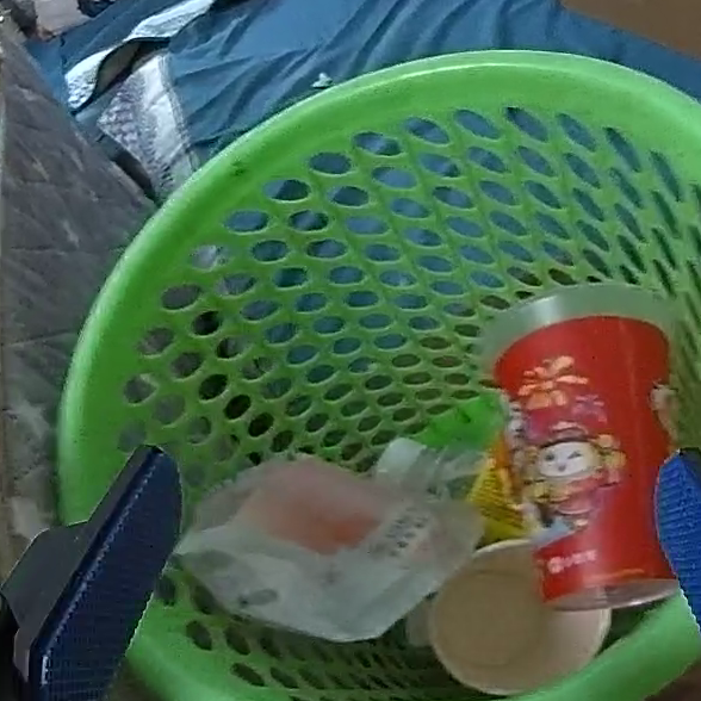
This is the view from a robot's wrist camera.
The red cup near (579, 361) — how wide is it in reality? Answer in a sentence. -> The span of the red cup near (579, 361) from edge to edge is 6.4 centimeters.
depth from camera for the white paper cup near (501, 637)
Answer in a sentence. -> From the lens, the white paper cup near (501, 637) is about 27.0 centimeters away.
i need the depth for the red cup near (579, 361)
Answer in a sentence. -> The camera depth at the red cup near (579, 361) is 27.6 centimeters.
